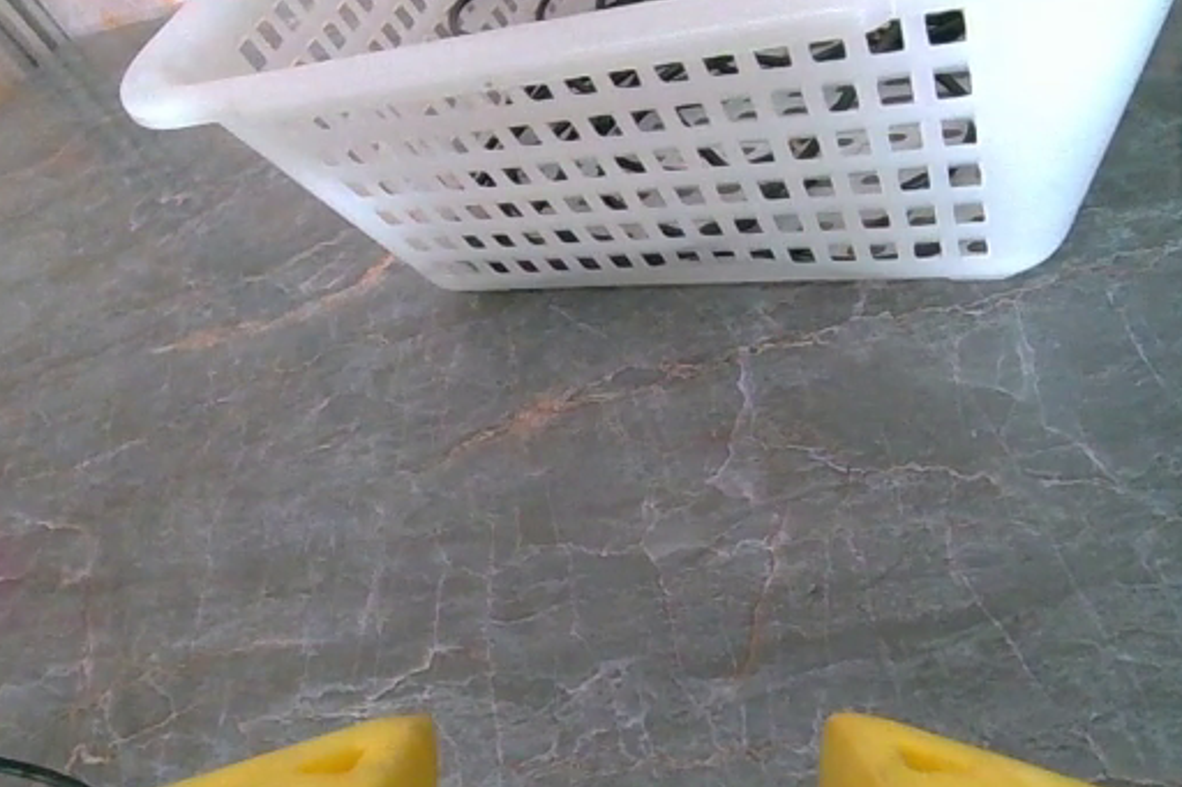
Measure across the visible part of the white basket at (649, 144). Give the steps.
Real size ≈ 23.6 cm
Edge pixels: (125, 80), (1134, 80)
Size in pixels = 1134 - 125 = 1009 px
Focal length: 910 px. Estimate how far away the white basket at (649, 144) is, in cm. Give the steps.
Distance from the camera = focal length * real size / size in pixels = 910 * 23.6 / 1009 = 21.3 cm
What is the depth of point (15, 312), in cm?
41.6
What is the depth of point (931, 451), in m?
0.209
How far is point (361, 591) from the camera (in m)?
0.241
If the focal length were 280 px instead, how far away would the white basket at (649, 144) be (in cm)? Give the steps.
Distance from the camera = focal length * real size / size in pixels = 280 * 23.6 / 1009 = 6.5 cm
